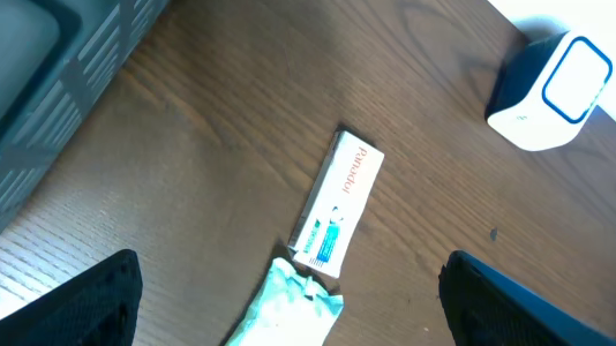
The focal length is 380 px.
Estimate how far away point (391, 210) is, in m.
0.399
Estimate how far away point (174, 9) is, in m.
0.338
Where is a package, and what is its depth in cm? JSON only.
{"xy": [339, 194], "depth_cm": 35.2}
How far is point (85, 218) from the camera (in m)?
0.294
